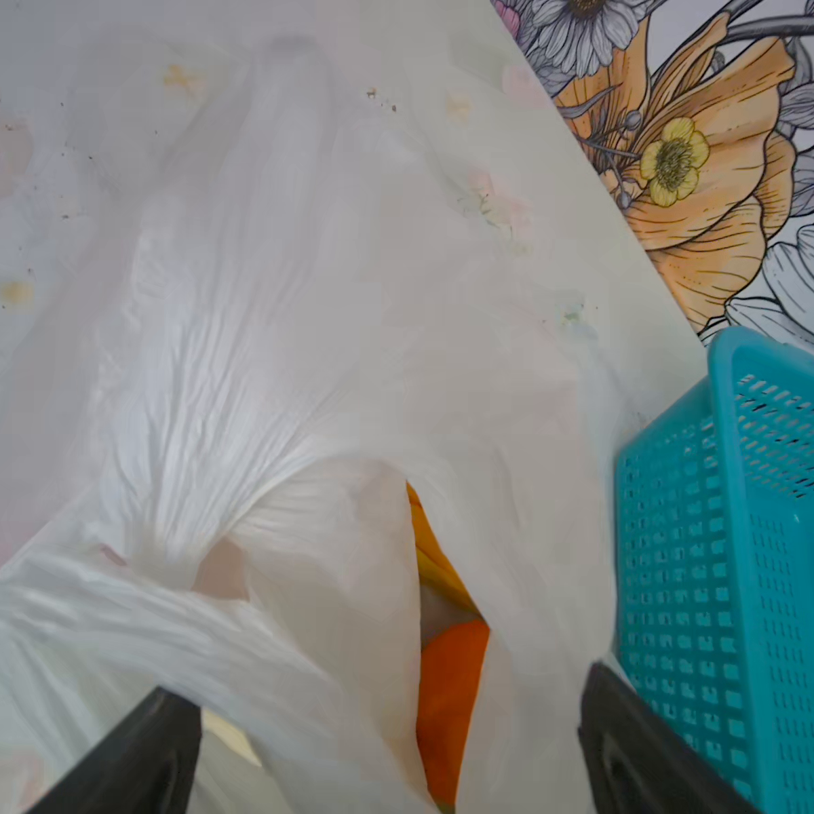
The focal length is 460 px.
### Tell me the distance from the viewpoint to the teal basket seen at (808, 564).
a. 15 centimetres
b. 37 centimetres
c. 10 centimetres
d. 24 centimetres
b

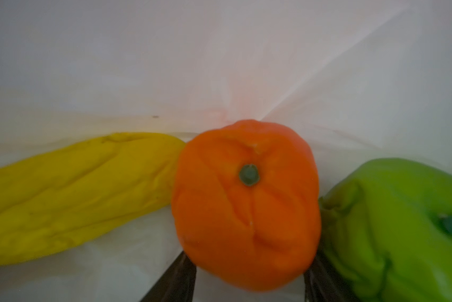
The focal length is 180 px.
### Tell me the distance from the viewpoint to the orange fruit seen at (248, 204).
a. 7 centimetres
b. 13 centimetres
a

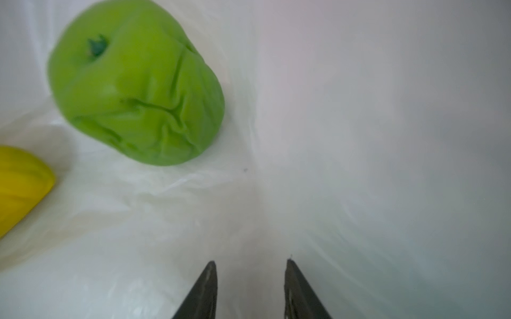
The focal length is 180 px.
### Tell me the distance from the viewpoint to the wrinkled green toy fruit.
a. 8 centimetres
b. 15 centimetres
a

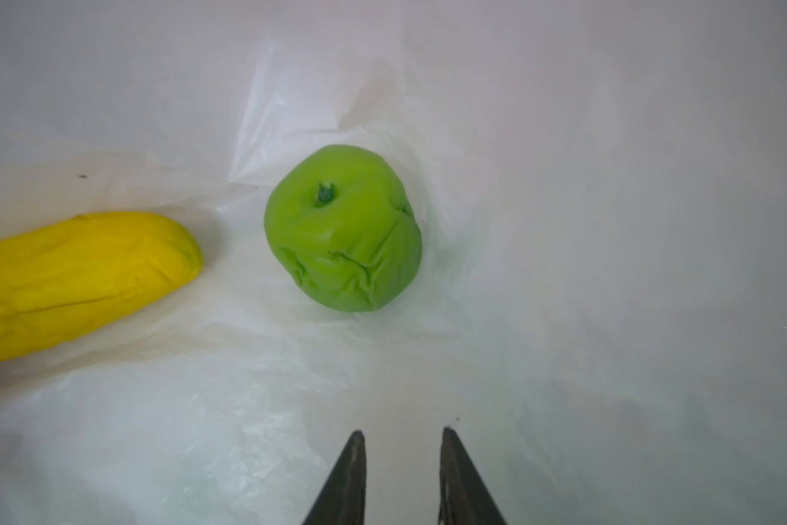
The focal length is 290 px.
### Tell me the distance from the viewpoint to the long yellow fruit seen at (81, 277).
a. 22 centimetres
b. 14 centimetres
b

